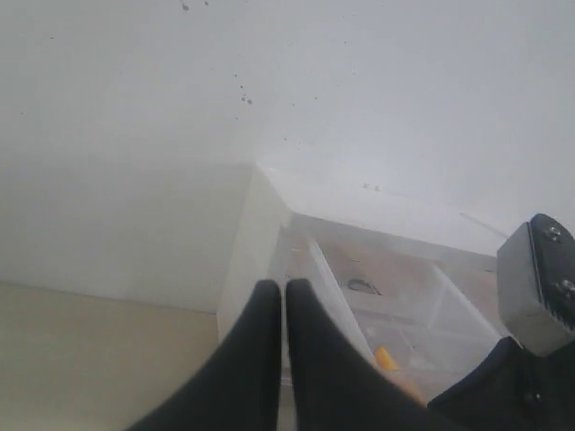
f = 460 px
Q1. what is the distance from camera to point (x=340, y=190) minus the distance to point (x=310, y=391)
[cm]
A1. around 53.2 centimeters

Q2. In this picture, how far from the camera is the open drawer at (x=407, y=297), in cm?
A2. around 47.4 centimeters

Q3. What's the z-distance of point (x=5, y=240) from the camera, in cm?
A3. around 60.8 centimeters

